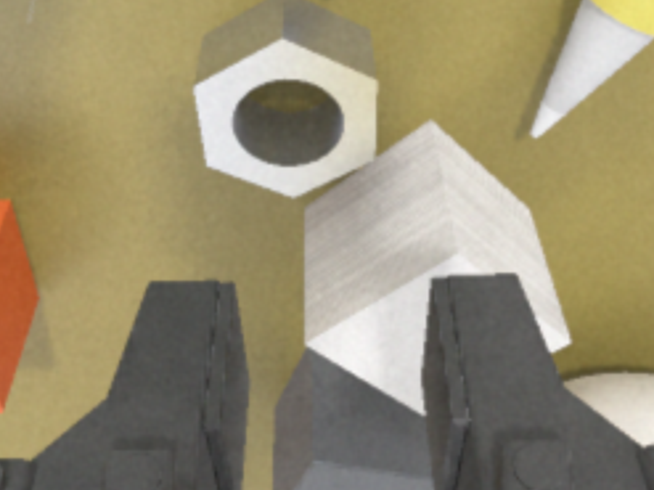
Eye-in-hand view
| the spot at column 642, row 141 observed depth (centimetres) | 16.8 |
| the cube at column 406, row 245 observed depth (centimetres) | 14.8 |
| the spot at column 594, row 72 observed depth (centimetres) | 13.7 |
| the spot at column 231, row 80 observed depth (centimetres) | 13.3 |
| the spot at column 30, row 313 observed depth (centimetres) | 19.3 |
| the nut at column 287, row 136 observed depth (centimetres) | 15.4 |
